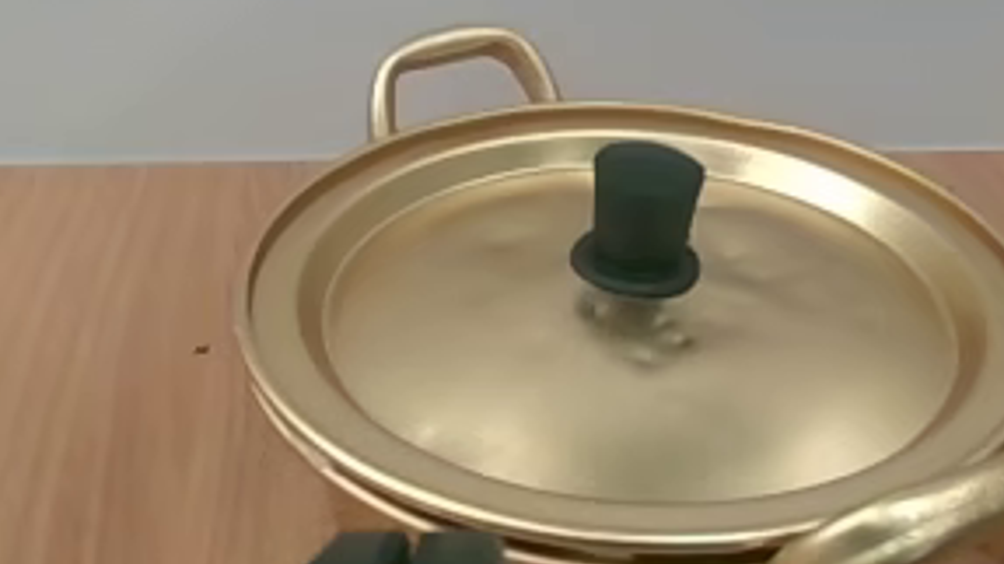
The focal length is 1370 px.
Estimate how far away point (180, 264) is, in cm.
43.1
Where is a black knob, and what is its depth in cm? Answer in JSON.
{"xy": [645, 218], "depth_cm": 27.5}
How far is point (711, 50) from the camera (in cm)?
48.8
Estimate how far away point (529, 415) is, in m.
0.256
